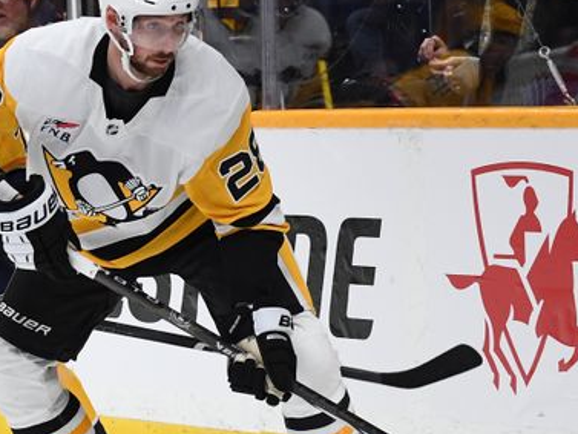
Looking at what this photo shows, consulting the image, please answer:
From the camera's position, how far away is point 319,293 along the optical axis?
327 inches

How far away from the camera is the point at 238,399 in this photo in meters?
8.68

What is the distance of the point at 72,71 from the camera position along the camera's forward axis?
6628 mm

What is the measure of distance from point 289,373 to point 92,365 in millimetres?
2934

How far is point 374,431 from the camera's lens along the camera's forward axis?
655 centimetres

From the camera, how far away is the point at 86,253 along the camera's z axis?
7.10 metres

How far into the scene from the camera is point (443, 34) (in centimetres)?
805

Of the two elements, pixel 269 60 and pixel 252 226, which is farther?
pixel 269 60

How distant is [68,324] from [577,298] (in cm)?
104

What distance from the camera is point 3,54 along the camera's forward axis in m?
6.81

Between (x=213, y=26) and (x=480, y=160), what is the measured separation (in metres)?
1.59

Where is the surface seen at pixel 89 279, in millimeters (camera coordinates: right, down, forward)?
(-368, 116, 6963)

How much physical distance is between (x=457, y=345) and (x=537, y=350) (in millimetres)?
323

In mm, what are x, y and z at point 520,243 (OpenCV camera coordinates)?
(463, 52, 7570)

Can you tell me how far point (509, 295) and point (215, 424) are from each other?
1.35m

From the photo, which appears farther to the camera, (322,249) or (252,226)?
(322,249)

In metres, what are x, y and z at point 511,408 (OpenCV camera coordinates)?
(0.45, 0.39, 7.64)

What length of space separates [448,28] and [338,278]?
612 mm

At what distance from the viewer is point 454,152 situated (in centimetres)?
780

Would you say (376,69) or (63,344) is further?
(376,69)

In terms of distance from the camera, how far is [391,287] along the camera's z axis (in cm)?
802
